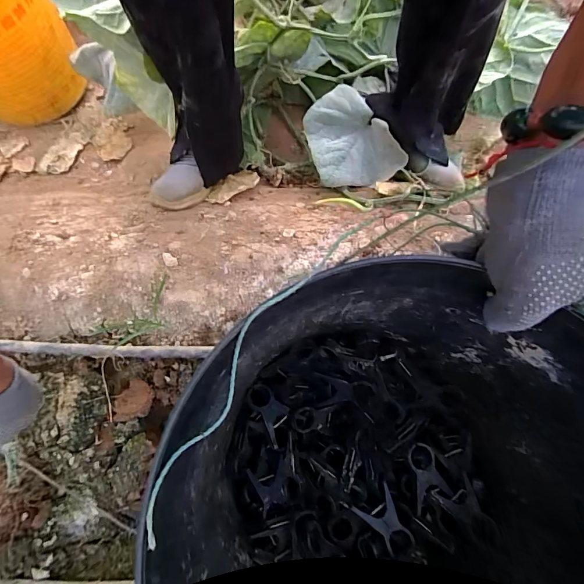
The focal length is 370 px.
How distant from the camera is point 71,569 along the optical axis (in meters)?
0.47

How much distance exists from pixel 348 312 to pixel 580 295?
0.582ft

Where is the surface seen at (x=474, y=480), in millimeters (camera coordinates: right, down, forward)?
(181, 187, 371)

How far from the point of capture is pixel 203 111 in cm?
56.8

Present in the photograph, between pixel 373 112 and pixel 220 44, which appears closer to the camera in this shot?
pixel 220 44

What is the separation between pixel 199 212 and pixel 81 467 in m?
0.44

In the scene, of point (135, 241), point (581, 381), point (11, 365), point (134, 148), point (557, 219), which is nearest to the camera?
point (557, 219)

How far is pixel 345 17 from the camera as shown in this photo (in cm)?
76.6

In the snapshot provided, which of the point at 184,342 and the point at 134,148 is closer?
the point at 184,342

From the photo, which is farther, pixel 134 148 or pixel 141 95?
pixel 134 148

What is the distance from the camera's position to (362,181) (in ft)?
2.48

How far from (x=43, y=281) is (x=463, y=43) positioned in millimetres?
690

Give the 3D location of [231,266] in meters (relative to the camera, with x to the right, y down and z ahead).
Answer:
(-0.093, -0.040, 0.576)

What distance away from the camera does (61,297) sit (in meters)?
0.55

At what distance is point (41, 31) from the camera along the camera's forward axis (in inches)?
28.14

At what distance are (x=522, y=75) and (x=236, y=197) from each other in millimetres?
785

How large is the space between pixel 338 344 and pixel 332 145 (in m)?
0.47

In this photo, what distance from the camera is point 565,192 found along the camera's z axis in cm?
17.1

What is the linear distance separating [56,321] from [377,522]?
1.674 feet

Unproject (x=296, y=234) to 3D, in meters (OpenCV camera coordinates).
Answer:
(0.008, -0.093, 0.607)

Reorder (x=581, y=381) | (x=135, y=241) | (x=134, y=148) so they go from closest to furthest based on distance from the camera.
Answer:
(x=581, y=381), (x=135, y=241), (x=134, y=148)

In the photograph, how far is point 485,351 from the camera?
0.31 metres

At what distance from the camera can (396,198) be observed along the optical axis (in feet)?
2.18
